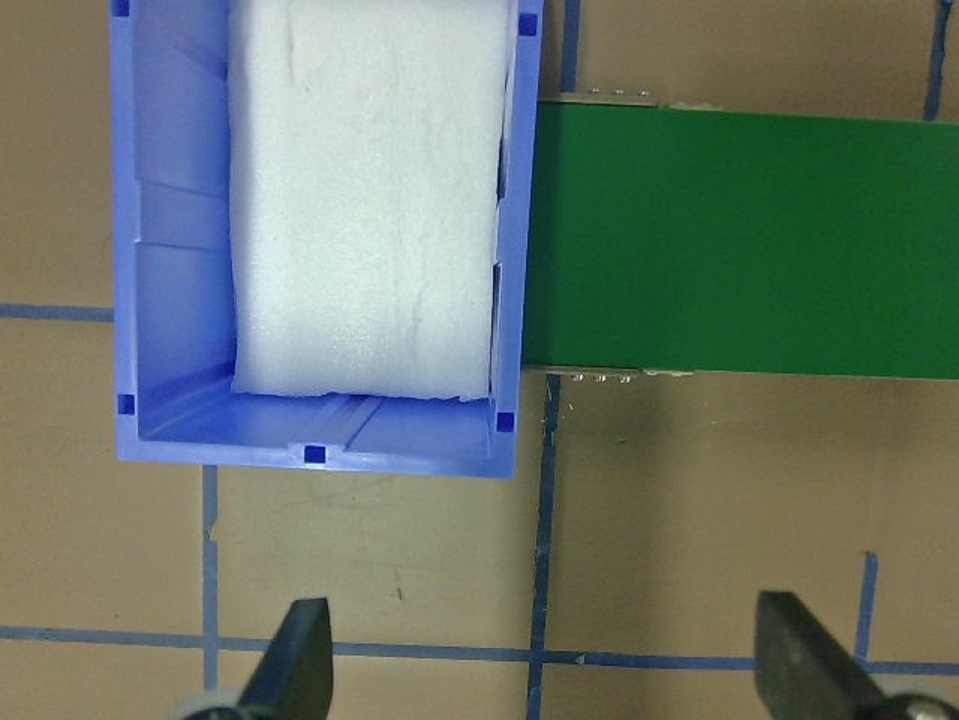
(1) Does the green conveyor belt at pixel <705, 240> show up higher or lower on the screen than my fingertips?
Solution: higher
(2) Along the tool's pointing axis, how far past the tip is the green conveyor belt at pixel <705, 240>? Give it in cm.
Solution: 25.6
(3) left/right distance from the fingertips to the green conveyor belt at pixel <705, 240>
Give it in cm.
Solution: 11.4 to the right
